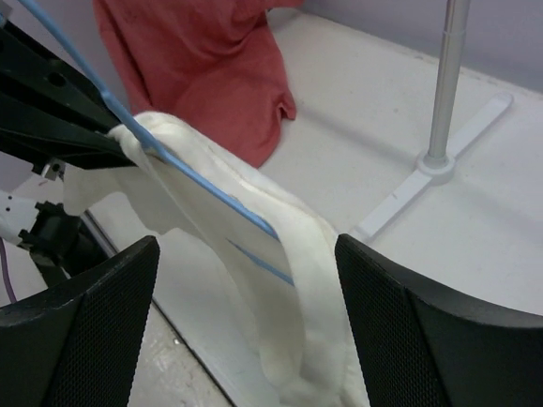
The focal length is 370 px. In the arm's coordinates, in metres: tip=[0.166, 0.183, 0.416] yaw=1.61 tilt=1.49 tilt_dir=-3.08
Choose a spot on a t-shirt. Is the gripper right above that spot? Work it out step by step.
T-shirt: pixel (309, 266)
Spot straight below the gripper: (327, 377)
Offset right in the picture: about 0.020 m (measured parallel to the ground, though from here the point appears left of the landing spot)
Offset up in the picture: about -0.001 m
Picture right, in the arm's axes = (cos(yaw), sin(yaw)) = (cos(1.61), sin(1.61)) = (-0.039, 0.999)
Picture up, in the arm's axes = (-sin(yaw), cos(yaw)) = (-0.999, -0.039)
Move = offset right * picture right + offset up * picture up = 0.020 * (-0.039, 0.999) + (-0.001) * (-0.999, -0.039) = (0.000, 0.020) m
New position = tip + move = (0.166, 0.183) + (0.000, 0.020) = (0.166, 0.203) m
Length of the move = sqrt(0.000^2 + 0.020^2) = 0.02000 m
Lined up (within 0.02 m)? 0.02000 >= 0.02, so no
